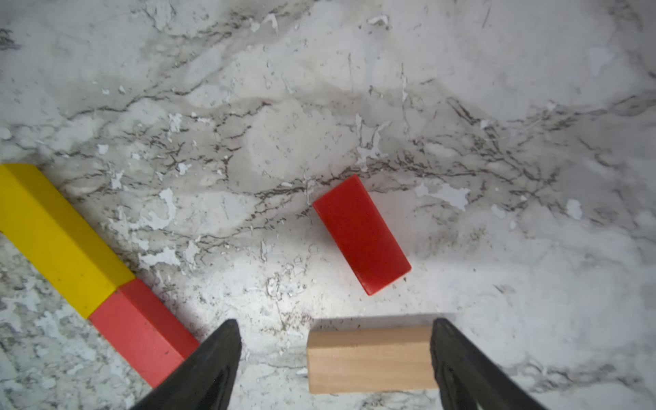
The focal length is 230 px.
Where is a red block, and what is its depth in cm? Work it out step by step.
Pixel: (347, 211)
Endpoints: (333, 188), (391, 282)
Size in pixels = √((391 - 333)² + (282 - 188)²) = 110 px
Physical size ≈ 6.0 cm
Depth = focal length × physical size / size in pixels = 230 × 6.0 / 110 = 12.5 cm
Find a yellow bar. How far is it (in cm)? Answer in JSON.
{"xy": [78, 271], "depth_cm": 13.3}
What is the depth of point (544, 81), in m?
0.132
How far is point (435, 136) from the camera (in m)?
0.137
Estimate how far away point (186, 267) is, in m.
0.148
